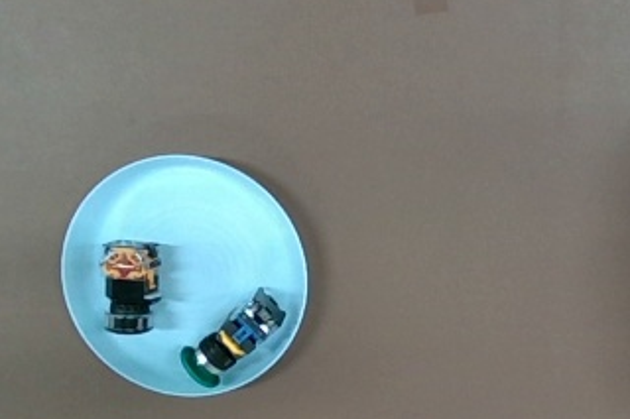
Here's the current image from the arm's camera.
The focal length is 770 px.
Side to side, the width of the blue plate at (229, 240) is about 186 mm.
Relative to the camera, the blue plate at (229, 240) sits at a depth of 580 mm.
